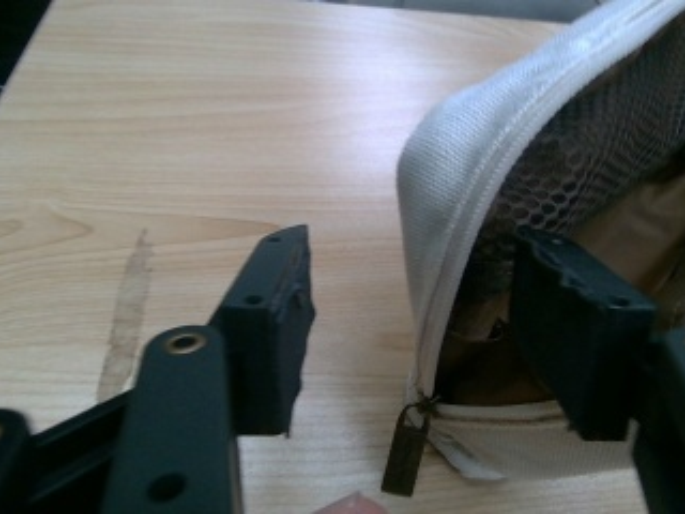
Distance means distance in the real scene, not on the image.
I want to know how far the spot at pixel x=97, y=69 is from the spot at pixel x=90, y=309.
about 5.8 inches
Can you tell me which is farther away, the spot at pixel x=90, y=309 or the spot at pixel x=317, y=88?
the spot at pixel x=317, y=88
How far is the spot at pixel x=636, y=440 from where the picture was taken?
about 2.7 inches
